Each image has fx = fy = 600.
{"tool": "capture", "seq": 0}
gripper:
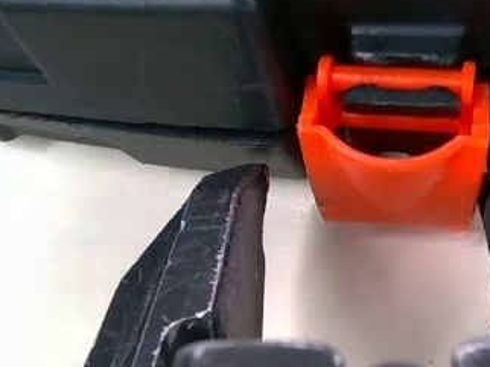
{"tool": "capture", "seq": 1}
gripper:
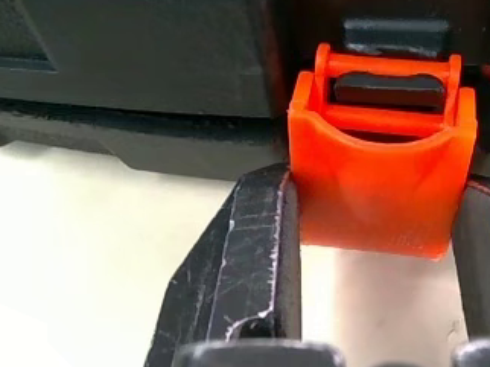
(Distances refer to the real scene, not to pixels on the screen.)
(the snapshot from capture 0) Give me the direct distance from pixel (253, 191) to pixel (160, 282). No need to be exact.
0.03 meters
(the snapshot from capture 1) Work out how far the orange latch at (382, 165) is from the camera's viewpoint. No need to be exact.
0.09 meters
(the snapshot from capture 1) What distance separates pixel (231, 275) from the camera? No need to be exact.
0.07 meters
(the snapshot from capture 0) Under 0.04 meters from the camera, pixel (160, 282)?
no
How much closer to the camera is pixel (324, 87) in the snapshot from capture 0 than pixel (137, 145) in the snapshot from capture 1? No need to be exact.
0.03 meters
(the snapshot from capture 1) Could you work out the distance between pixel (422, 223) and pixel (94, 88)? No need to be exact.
0.06 meters
